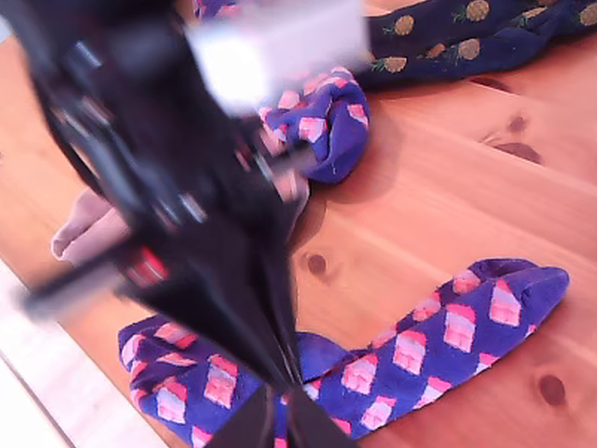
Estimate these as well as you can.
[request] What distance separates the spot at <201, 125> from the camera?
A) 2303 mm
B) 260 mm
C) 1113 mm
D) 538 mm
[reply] B
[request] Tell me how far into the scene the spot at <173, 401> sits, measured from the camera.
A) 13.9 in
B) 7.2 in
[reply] A
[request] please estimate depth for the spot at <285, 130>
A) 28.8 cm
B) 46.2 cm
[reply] B
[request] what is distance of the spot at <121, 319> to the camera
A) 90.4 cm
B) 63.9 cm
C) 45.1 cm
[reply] C
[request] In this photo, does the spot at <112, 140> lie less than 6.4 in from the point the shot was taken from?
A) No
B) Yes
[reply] A
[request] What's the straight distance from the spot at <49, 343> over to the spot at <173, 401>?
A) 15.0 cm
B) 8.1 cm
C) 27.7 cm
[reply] A
